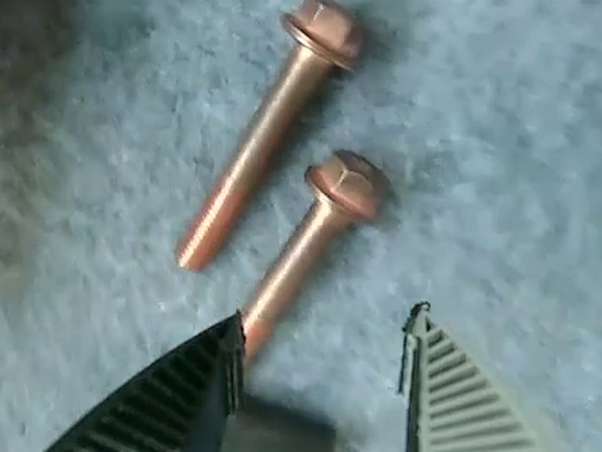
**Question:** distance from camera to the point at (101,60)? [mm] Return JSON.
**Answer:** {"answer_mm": 154}

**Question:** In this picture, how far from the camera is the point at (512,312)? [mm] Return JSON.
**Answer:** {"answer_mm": 156}

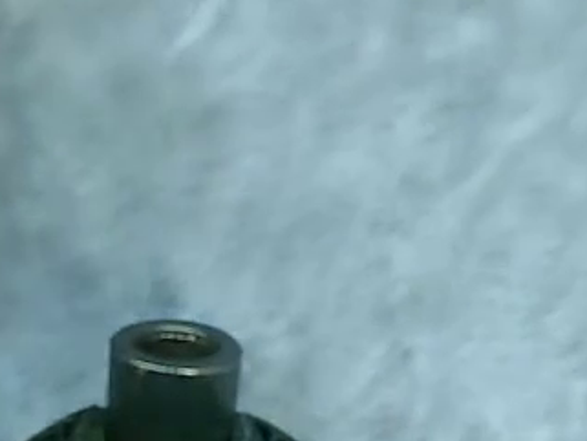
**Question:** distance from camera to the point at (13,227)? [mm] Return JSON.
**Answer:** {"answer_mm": 129}

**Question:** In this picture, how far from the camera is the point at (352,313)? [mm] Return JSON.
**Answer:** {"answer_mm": 129}

